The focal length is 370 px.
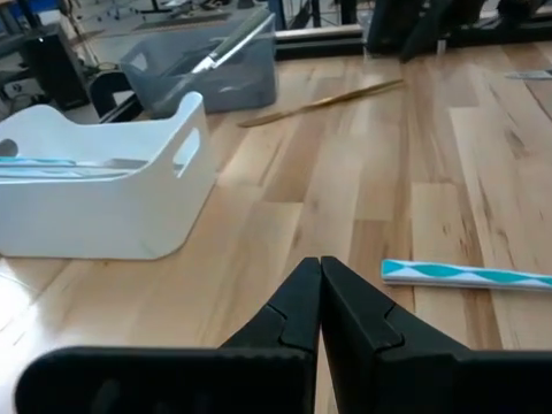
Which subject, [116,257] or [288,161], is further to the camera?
[288,161]

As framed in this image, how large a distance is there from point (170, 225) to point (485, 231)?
0.748 feet

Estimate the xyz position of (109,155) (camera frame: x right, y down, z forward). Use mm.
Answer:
(-167, -51, 380)

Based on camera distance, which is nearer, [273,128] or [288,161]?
[288,161]

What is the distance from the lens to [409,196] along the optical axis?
0.984ft

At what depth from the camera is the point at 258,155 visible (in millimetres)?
392

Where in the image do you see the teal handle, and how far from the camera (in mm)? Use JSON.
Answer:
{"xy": [493, 276], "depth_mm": 221}

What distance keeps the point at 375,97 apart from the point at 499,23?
0.24m

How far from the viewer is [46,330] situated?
10.03 inches

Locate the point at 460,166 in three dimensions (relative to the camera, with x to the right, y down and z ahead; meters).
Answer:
(0.162, -0.036, 0.320)

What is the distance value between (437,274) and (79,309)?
24.3 centimetres

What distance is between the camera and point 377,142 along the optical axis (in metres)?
0.37

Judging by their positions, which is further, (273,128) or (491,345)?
(273,128)

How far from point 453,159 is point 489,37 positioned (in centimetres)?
32.0

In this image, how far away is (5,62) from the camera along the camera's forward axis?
343.4cm

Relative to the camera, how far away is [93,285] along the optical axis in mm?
281

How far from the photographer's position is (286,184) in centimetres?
34.3

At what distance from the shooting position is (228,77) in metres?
0.47
